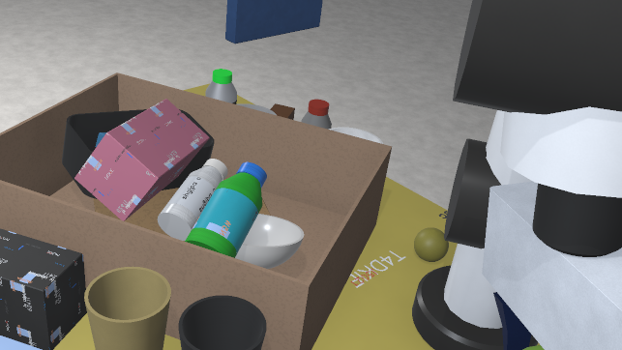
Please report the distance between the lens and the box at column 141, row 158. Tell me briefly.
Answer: Close to 0.633 m.
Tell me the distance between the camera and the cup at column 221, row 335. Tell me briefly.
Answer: 0.590 m, roughly.
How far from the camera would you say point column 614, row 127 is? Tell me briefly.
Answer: 0.255 m.
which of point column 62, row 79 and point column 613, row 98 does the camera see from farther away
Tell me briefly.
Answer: Point column 62, row 79.
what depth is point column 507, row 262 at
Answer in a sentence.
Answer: The camera is 0.361 m from point column 507, row 262.
